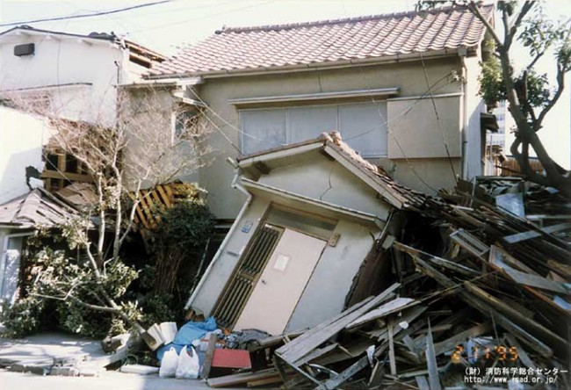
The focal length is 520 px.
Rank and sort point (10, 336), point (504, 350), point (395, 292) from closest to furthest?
point (504, 350) < point (395, 292) < point (10, 336)

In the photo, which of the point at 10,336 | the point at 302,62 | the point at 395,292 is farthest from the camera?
the point at 302,62

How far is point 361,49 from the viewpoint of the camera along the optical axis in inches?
504

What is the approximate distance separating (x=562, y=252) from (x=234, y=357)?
5.26 meters

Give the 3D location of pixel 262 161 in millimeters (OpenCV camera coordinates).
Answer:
(-484, -703, 10781)

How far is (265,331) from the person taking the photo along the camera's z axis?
9734 mm

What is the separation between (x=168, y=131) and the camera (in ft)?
41.1

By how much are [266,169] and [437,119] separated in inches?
158

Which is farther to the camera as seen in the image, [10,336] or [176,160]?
[176,160]

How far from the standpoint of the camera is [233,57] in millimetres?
14266

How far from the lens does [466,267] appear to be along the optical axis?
7930 mm

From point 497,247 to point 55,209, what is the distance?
9.63 metres

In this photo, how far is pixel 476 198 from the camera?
9.67 m

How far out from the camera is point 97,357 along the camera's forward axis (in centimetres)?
919

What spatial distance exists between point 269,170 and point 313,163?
3.54 feet

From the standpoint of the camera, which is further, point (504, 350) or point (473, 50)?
point (473, 50)

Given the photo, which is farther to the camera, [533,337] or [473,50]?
[473,50]

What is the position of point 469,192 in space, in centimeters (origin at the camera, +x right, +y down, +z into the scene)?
(365, -4, 1029)

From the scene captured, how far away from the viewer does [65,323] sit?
10.3 metres

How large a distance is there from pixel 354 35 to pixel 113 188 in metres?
7.73

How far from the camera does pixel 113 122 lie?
527 inches

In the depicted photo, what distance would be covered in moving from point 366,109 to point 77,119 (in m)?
7.31

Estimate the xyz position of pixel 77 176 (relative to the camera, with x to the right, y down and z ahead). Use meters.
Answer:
(-5.53, -0.48, 13.79)
